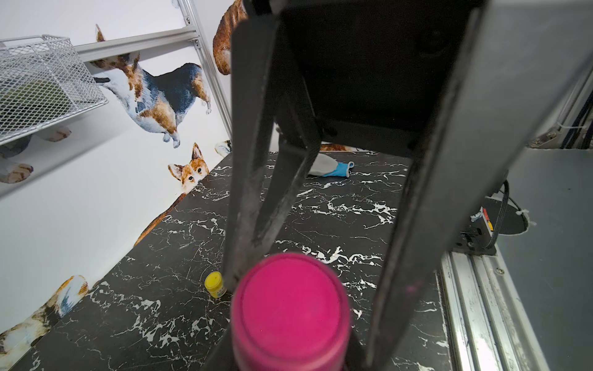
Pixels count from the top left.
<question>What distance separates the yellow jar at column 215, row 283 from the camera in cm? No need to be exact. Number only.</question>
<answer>38</answer>
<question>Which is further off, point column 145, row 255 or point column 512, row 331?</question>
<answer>point column 145, row 255</answer>
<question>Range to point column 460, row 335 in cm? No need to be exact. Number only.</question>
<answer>29</answer>
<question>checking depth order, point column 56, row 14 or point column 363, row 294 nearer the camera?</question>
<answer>point column 363, row 294</answer>
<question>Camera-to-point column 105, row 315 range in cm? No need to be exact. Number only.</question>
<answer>42</answer>
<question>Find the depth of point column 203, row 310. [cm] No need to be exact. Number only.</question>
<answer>39</answer>
